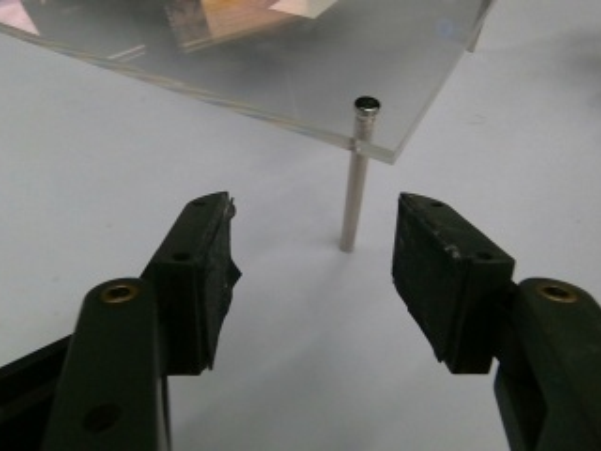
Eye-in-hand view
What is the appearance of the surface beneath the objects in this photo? The surface is plain, smooth and whitish-grey.
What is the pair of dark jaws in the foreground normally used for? The jaws are normally used for grasping and holding objects.
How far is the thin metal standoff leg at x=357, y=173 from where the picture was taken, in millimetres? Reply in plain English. The thin metal standoff leg at x=357, y=173 sits 142 millimeters from the camera.
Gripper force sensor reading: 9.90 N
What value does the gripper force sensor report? 9.90 N
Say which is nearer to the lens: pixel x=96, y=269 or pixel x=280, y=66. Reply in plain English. Of pixel x=96, y=269 and pixel x=280, y=66, the camera is closer to pixel x=96, y=269.
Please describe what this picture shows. The picture shows an open gripper facing the corner of a clear, transparent sheet that has a thin metal post through it.
